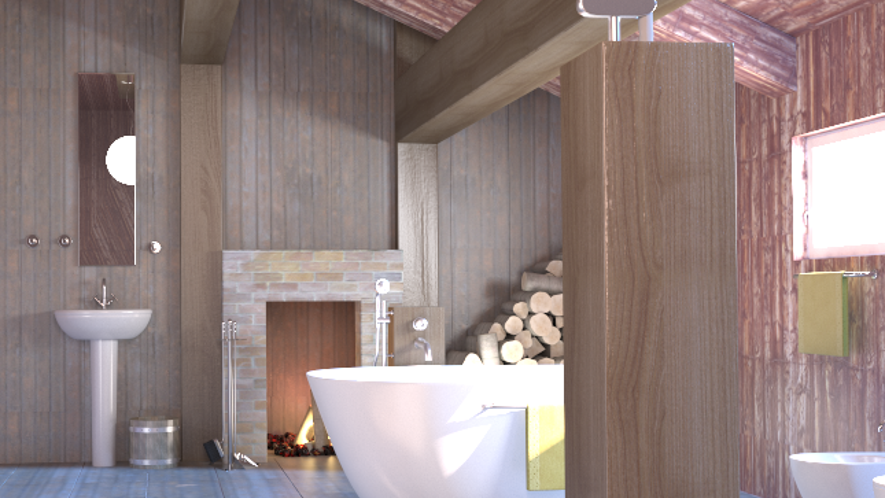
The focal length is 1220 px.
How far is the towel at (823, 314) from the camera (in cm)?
531.2
